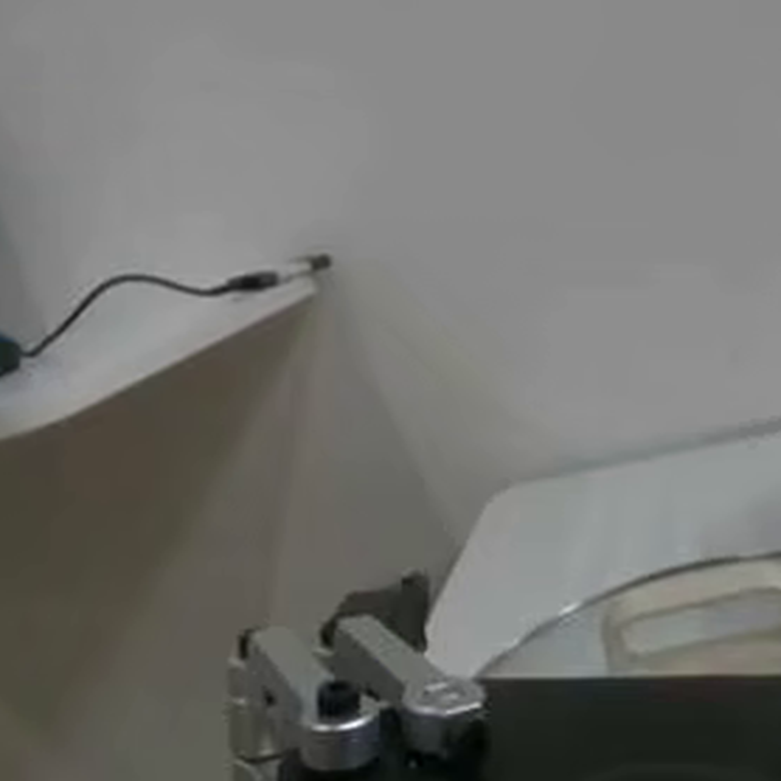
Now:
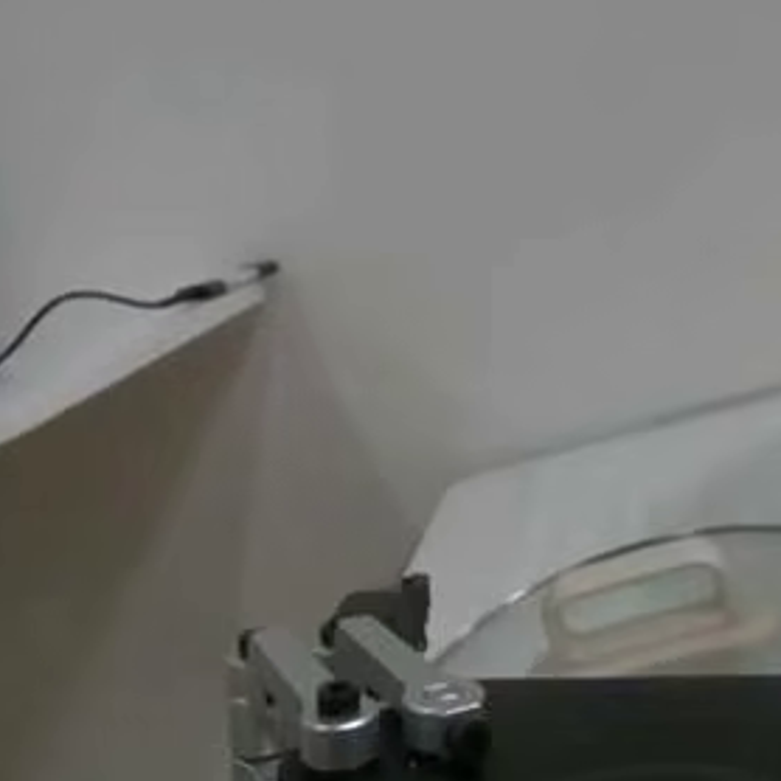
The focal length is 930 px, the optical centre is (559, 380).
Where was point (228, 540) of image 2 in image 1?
[263, 536]
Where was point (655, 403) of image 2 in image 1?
[707, 419]
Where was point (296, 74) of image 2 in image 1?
[359, 66]
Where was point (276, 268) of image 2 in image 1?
[329, 262]
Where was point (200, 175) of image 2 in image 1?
[257, 164]
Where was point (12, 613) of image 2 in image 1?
[42, 597]
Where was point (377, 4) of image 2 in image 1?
out of view
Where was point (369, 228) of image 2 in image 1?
[424, 226]
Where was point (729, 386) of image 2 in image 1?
out of view
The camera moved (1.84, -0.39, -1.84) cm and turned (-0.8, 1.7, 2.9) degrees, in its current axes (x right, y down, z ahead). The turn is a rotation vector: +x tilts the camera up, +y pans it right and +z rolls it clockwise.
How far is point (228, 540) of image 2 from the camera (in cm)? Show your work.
In image 1: (263, 536)
Lens distortion: small
Corrected for the turn = (263, 536) rotated by (0.8, -1.7, -2.9) degrees = (241, 540)
Shift in x = 241 - 228 = 13 px
Pixels from centre = 241 - 559 = -318 px
Depth = (focal length · move right - pixels from centre · move ahead) / shift = (930 · 1.84 - (-318) · (-1.84)) / 13 = (1711.2 - 585.12) / 13 = 1126.08 / 13 = 86.6 cm
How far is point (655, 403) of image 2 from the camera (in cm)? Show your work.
In image 1: (707, 419)
Lens distortion: small
Corrected for the turn = (707, 419) rotated by (0.8, -1.7, -2.9) degrees = (680, 399)
Shift in x = 680 - 655 = 25 px
Pixels from centre = 680 - 559 = 121 px
Depth = (focal length · move right - pixels from centre · move ahead) / shift = (930 · 1.84 - 121 · (-1.84)) / 25 = (1711.2 - (-222.64)) / 25 = 1933.84 / 25 = 77.4 cm
